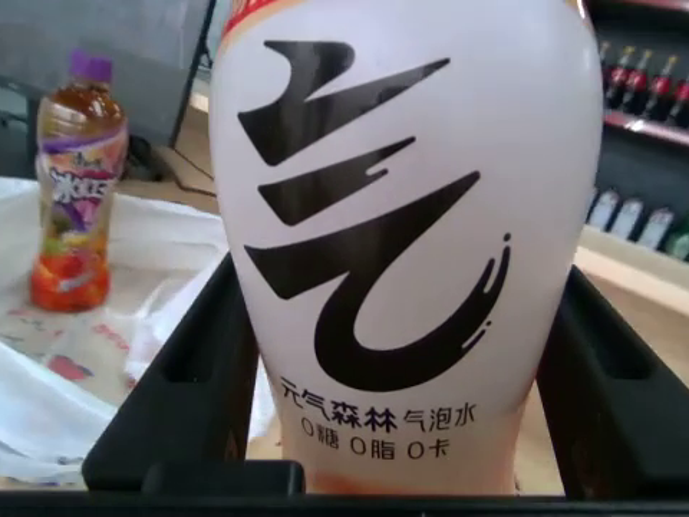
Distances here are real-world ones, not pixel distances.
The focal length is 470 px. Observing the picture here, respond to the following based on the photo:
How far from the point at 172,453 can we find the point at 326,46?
0.199 ft

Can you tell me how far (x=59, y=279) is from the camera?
1.346ft

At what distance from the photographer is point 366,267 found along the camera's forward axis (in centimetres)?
7.1

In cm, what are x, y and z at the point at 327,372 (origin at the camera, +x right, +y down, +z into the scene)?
(-0.3, 2.0, 8.2)

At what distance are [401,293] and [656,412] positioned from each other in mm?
44

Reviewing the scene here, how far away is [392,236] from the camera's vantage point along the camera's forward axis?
0.069 m

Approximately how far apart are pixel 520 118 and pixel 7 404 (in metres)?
0.331

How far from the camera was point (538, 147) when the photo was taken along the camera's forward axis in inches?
2.58

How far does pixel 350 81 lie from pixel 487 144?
2.0 cm

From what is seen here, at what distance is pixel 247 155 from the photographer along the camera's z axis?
0.236ft

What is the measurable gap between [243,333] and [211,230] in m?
0.406

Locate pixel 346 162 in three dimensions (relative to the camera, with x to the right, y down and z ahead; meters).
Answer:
(0.000, -0.013, 0.066)

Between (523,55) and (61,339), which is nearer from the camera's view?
(523,55)

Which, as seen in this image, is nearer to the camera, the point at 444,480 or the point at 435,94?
the point at 435,94

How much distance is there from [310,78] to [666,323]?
20.82 inches

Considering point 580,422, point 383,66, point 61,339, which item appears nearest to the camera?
point 383,66

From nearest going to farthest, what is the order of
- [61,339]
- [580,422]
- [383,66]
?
1. [383,66]
2. [580,422]
3. [61,339]

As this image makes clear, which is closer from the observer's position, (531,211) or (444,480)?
(531,211)

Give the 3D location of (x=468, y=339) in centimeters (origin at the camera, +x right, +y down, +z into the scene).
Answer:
(2.1, 1.3, 7.7)

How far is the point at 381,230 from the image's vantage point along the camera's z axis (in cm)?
6.9

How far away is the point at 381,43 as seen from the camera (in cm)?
6.0

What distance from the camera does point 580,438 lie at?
8.1cm

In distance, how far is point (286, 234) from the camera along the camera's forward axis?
0.242 ft
